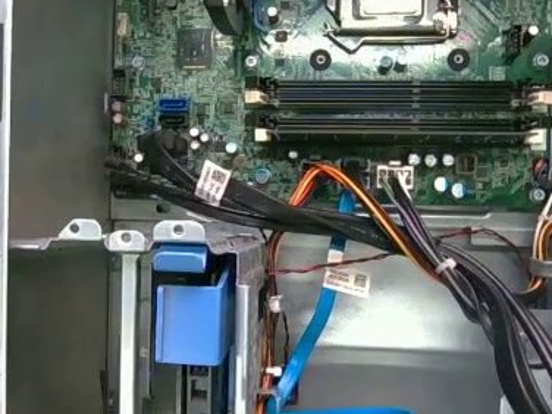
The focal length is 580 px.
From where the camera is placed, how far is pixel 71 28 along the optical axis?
0.920ft

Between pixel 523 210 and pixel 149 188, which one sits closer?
pixel 149 188

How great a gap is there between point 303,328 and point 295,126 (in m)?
0.118

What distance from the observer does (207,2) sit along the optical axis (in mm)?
269

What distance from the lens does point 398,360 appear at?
34.1 cm

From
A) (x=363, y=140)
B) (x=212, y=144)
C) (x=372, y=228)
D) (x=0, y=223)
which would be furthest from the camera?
(x=212, y=144)

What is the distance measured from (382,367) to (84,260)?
0.182 m

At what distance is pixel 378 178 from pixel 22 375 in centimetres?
19.3

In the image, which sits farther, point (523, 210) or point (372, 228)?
point (523, 210)

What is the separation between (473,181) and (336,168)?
0.268 feet

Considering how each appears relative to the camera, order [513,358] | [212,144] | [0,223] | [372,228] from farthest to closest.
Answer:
[212,144] → [372,228] → [513,358] → [0,223]

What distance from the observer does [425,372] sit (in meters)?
0.340

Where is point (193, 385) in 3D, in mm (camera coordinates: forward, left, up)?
(197, 28, -61)

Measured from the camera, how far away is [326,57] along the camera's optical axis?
1.083ft

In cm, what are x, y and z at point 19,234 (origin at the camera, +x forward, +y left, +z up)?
(20.1, 9.0, -1.0)

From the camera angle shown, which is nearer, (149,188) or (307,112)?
(149,188)

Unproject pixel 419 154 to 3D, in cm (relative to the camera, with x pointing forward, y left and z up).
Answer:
(32.0, -7.8, 2.8)

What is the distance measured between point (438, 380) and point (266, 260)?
5.48 inches

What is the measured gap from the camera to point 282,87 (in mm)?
326

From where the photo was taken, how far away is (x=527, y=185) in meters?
0.321

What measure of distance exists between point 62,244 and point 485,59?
0.802ft

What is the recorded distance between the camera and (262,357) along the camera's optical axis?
26.3 cm

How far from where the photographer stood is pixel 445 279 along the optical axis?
26.5 centimetres
